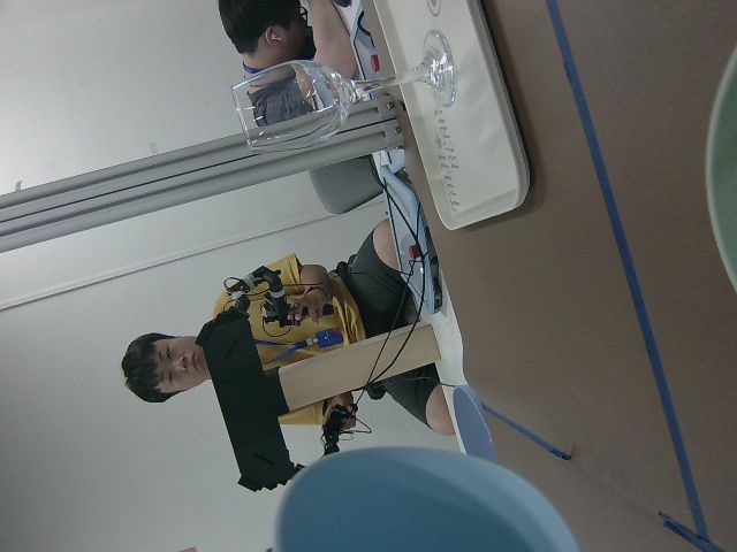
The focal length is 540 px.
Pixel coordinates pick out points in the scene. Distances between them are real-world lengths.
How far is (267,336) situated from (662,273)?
1.49 meters

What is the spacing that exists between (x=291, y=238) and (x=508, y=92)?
2.26 m

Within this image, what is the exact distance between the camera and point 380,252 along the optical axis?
4.808 feet

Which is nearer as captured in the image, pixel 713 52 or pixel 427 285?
pixel 713 52

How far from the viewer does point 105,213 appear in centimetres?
63.9

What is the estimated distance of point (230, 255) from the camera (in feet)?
8.45

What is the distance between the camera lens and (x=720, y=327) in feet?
0.89

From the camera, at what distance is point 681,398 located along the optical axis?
0.32 meters

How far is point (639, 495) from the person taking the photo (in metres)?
0.40

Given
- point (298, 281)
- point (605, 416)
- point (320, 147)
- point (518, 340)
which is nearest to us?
point (605, 416)

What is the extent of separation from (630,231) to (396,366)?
1.04 meters

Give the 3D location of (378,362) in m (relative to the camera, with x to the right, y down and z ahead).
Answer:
(0.022, 0.206, 1.313)

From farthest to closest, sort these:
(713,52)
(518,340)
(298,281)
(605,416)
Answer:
(298,281) > (518,340) > (605,416) > (713,52)

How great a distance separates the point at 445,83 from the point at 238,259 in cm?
218.9

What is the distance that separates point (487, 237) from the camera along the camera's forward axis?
1.748ft

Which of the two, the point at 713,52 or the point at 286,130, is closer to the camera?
the point at 713,52

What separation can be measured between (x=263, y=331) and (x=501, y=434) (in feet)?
3.70

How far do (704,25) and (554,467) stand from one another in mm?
434

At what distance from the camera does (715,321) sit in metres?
0.27

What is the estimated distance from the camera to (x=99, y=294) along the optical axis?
2.49 m

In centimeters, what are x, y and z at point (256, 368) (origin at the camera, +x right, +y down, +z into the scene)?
(-26.8, 21.3, 127.3)

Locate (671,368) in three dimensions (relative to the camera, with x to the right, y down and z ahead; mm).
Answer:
(180, 53, 317)

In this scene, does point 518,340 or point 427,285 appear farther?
point 427,285
